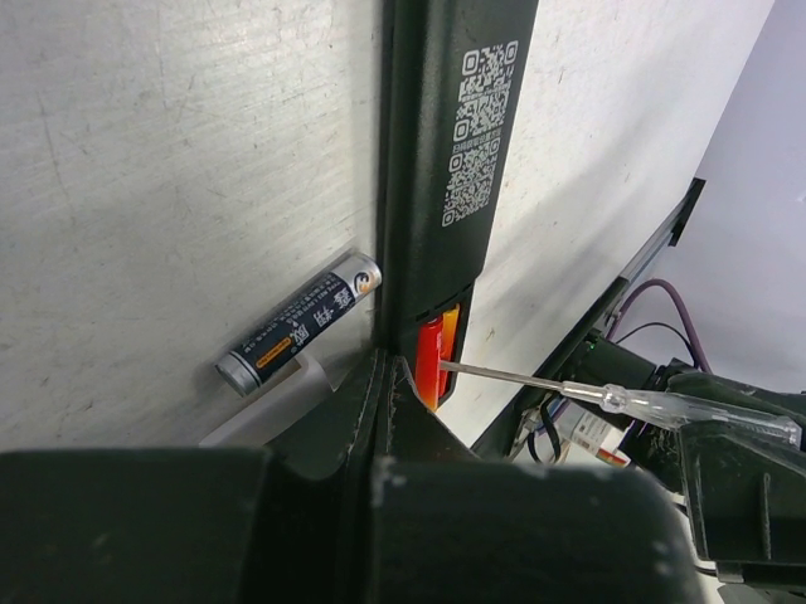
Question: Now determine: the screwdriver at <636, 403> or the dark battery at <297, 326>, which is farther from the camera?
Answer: the screwdriver

